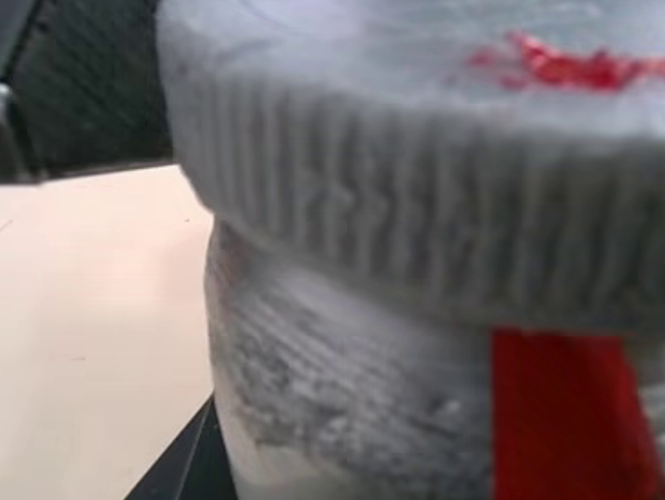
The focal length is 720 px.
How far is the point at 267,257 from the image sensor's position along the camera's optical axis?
0.058 meters

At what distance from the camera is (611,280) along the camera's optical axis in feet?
0.161

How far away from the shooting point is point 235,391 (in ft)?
0.187

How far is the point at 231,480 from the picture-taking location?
6.6 cm

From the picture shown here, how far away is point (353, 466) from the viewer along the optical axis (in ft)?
0.174

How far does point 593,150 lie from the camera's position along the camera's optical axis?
0.046m

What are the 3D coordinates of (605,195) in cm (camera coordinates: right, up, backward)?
(1.8, 0.4, -4.7)

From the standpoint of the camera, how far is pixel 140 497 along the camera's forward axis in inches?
2.59

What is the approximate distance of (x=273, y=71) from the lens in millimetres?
53

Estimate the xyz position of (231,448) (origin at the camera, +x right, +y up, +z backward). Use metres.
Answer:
(-0.008, -0.016, -0.059)

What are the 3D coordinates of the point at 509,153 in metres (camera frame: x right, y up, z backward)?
(0.012, 0.006, -0.047)

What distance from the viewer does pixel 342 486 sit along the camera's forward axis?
0.174 feet
